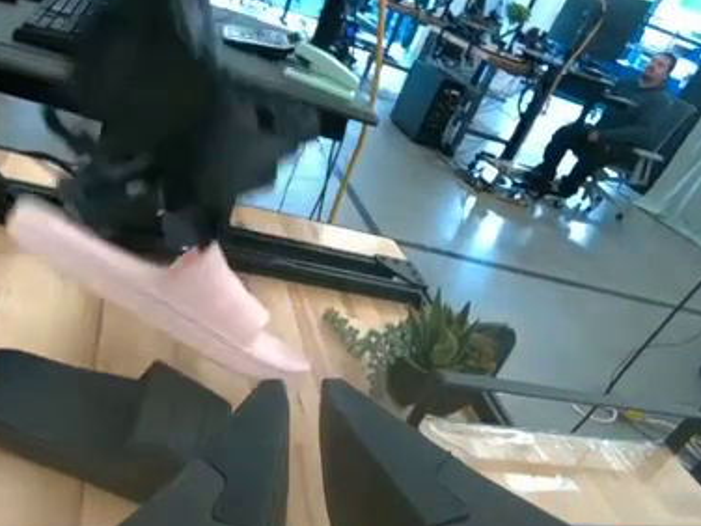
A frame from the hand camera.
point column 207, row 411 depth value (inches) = 16.3
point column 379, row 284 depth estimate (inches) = 31.2
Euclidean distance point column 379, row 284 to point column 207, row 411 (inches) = 16.1
